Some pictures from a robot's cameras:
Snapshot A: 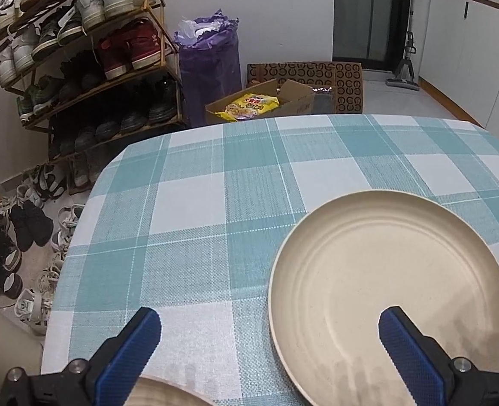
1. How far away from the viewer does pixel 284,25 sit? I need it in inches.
34.4 inches
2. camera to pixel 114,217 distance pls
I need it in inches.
10.4 inches
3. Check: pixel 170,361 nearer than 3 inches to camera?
No
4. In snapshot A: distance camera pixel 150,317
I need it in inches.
3.8 inches
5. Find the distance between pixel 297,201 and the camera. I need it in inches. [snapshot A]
9.8 inches
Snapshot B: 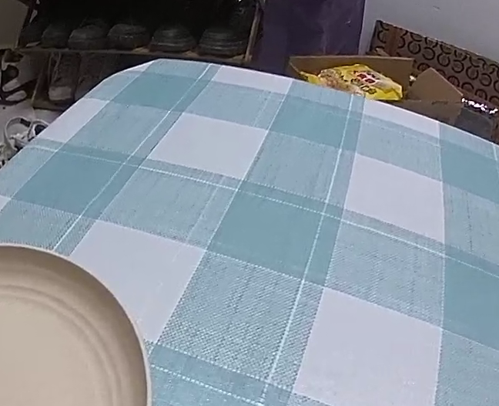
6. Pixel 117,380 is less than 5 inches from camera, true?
No
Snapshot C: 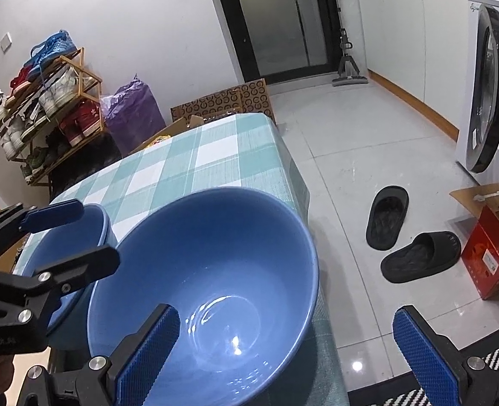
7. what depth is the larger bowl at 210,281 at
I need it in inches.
8.9 inches
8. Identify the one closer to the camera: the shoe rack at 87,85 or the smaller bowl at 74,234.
The smaller bowl
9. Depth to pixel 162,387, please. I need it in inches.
5.5 inches
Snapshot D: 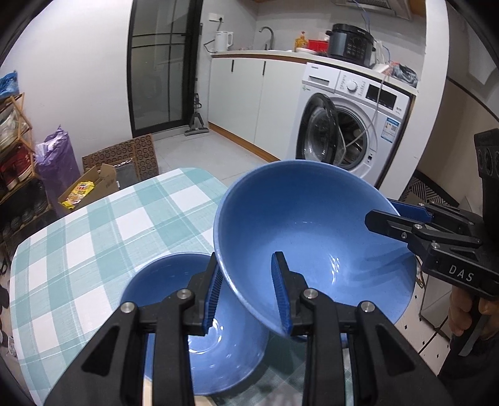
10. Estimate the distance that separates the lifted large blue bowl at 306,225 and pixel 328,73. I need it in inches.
38.9 inches
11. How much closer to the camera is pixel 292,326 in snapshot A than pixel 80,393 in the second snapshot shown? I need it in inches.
1.8 inches
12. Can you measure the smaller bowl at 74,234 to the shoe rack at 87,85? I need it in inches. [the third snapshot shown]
44.1 inches
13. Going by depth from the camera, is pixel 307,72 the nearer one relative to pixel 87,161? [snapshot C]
No
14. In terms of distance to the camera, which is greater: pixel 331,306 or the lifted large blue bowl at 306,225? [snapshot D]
The lifted large blue bowl at 306,225
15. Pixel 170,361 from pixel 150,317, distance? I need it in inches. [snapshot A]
3.5 inches
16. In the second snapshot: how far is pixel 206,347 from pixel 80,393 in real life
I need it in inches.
2.7 inches
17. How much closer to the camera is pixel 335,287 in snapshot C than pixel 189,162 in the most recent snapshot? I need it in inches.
30.5 inches
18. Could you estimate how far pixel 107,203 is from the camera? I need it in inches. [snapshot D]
15.8 inches
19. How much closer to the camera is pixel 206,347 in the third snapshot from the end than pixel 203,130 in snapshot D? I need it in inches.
66.0 inches
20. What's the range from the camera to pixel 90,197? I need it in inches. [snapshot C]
20.6 inches
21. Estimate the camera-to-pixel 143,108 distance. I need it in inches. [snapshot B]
16.4 inches
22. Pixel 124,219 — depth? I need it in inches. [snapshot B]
11.9 inches
